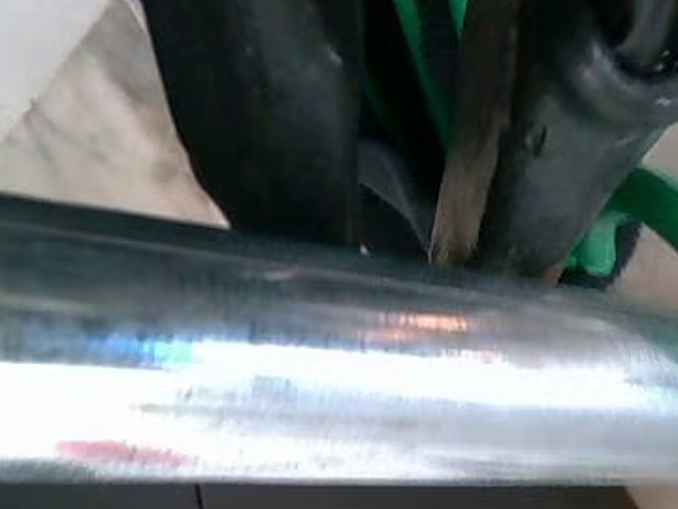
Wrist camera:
Q: What's the distance from my viewpoint to point (528,398)?
A: 234 millimeters B: 130 millimeters C: 72 millimeters
A: C
Q: I wonder if point (275,215) is further away from the camera than point (34,102).
A: Yes B: No
A: B
Q: What's the camera's distance to point (31,311)?
A: 131 millimeters B: 78 millimeters C: 46 millimeters D: 221 millimeters
A: B
